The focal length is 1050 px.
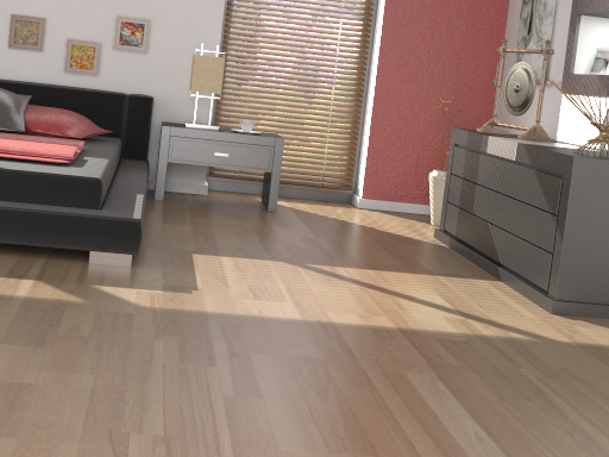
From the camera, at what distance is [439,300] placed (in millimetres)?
4083

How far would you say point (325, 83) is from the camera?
6.79 m

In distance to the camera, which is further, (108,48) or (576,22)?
(108,48)

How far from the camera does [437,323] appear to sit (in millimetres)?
3688

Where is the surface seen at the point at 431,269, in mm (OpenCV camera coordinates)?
(565, 180, 4748)

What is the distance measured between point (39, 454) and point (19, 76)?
14.6 feet

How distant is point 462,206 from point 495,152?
52cm

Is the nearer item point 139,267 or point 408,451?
point 408,451

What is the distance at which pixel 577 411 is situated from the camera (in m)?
2.84

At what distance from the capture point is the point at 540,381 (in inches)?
122

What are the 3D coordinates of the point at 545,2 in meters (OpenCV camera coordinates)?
(1.37, -1.28, 5.95)

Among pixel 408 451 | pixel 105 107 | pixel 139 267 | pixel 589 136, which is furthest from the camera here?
pixel 105 107

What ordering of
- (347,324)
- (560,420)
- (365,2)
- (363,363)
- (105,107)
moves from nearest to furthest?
1. (560,420)
2. (363,363)
3. (347,324)
4. (105,107)
5. (365,2)

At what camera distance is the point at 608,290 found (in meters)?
4.12

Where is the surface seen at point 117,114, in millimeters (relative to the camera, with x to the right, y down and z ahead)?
(-1097, -665, 6125)

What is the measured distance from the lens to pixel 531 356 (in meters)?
3.38

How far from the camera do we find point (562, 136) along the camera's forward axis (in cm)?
561

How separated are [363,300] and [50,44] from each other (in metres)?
3.16

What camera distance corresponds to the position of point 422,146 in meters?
6.70

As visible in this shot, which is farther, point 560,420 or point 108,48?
point 108,48

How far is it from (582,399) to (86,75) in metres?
4.12

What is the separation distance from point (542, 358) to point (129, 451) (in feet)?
5.31

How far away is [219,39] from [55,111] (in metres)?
1.17
